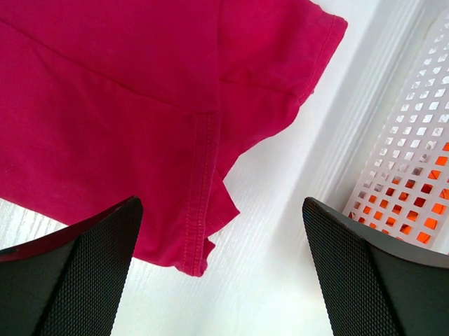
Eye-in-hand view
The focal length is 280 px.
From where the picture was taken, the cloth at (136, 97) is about 0.160 m away.
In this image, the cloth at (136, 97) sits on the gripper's left.
